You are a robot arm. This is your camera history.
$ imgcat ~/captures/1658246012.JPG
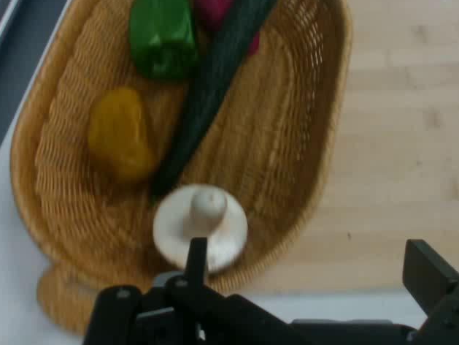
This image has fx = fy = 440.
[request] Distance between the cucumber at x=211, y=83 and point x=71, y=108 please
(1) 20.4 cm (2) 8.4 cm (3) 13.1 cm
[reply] (3) 13.1 cm
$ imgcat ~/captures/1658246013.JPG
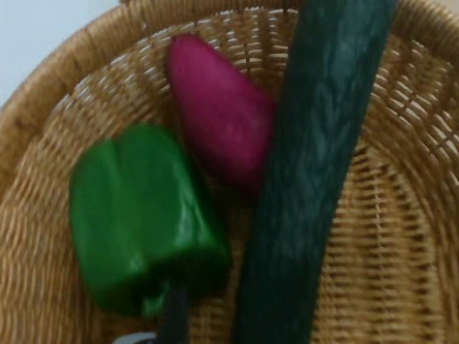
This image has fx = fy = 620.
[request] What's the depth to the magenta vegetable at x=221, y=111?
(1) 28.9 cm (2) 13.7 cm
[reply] (1) 28.9 cm
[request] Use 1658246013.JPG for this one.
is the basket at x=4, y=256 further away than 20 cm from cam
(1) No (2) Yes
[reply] (2) Yes
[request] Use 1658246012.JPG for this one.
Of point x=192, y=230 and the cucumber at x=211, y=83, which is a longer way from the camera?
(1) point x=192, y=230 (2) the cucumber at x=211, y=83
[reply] (2) the cucumber at x=211, y=83
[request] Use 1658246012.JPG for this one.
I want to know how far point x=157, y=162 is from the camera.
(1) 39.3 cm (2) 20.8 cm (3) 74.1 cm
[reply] (1) 39.3 cm
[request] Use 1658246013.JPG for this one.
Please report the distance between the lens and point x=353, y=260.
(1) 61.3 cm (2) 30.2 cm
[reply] (2) 30.2 cm
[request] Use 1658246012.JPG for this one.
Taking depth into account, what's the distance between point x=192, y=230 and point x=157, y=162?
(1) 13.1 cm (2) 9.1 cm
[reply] (2) 9.1 cm
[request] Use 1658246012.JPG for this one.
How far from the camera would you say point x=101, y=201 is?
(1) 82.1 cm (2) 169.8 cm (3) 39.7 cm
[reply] (3) 39.7 cm
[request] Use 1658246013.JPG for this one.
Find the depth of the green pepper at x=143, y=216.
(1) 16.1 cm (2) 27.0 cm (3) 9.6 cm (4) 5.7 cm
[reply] (2) 27.0 cm
